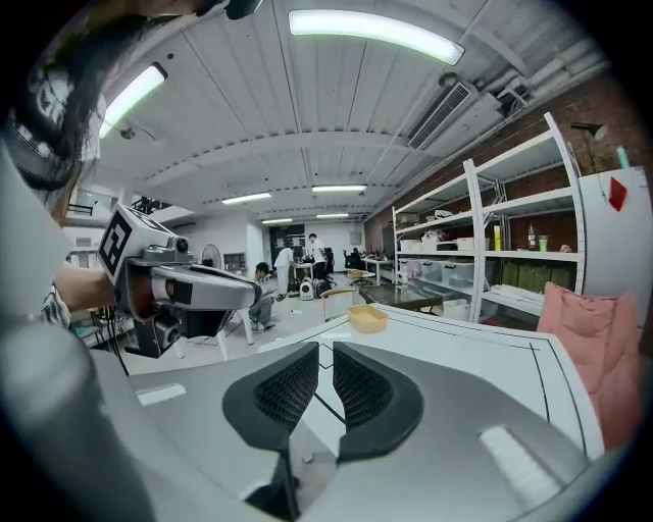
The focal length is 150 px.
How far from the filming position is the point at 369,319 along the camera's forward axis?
628mm

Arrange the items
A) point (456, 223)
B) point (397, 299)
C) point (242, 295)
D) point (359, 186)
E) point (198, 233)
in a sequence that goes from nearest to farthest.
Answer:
point (242, 295) → point (397, 299) → point (456, 223) → point (359, 186) → point (198, 233)

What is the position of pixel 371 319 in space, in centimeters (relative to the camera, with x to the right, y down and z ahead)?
(19.6, 24.0, 62.6)

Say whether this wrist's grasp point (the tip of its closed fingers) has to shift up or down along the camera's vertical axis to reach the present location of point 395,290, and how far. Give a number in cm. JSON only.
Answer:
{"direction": "down", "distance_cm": 22.4}

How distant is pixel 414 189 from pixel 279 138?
3.152 metres

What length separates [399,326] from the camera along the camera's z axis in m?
0.530

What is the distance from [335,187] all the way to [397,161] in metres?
1.475

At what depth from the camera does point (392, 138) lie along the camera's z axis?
1.792 m

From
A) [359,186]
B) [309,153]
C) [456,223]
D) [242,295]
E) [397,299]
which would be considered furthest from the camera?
[359,186]

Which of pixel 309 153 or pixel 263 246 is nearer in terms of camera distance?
pixel 309 153

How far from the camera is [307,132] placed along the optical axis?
6.292ft

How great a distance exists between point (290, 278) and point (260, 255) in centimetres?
220.9

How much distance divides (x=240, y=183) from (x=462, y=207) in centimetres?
459.1

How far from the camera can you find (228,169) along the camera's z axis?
255.5 cm

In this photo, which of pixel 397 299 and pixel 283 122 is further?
pixel 283 122

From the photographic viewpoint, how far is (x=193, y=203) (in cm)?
362.2

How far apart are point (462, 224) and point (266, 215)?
18.324ft

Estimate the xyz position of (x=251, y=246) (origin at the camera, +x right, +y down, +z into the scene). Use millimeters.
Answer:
(-2741, -650, 5326)

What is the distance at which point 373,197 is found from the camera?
4.980 m

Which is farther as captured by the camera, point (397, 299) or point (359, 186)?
point (359, 186)

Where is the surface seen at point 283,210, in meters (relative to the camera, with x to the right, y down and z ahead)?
(-1.547, -1.923, 5.278)

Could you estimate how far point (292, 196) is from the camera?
14.730 ft

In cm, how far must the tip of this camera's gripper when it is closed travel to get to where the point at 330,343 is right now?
41.3

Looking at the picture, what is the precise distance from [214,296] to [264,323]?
2.390 meters

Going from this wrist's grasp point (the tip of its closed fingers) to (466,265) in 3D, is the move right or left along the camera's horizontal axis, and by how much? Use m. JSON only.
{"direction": "right", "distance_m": 1.537}

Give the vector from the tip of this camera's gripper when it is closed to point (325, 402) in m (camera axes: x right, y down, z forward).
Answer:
(0.007, 0.219, 0.136)

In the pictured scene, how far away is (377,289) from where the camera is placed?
1.664 meters
